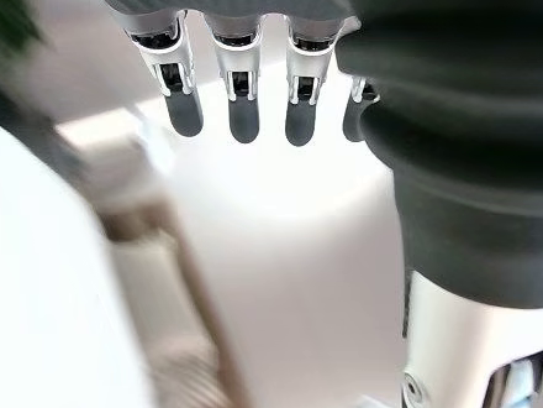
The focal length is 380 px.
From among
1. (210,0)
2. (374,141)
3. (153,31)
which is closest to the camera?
(374,141)

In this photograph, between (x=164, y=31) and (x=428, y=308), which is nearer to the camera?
(x=428, y=308)

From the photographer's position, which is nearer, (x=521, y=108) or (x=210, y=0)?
(x=521, y=108)

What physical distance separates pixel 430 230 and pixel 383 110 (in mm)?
22

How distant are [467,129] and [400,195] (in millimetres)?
19

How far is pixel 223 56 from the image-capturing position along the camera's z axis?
7.01 inches

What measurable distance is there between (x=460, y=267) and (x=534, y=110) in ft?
0.097

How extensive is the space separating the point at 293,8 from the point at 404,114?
0.044 metres

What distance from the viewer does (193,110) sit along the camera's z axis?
17.1cm

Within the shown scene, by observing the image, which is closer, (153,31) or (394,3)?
(394,3)

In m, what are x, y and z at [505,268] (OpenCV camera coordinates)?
(0.037, 0.010, 0.061)

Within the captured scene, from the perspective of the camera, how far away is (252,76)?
0.193 m

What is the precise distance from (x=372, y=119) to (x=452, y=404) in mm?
62

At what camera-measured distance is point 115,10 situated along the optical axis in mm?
103

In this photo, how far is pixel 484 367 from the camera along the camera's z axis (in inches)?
2.94

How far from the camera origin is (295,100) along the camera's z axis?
0.191 metres

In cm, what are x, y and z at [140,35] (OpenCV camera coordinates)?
(-4.2, -5.4, 12.5)

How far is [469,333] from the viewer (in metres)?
0.072

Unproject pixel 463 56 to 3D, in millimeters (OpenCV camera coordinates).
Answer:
(23, -18, 47)

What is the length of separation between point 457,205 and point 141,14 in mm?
91

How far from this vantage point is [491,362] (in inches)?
2.88

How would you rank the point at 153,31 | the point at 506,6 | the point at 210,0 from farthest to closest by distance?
the point at 153,31 > the point at 210,0 > the point at 506,6

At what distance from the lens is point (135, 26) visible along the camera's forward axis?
11.8 centimetres
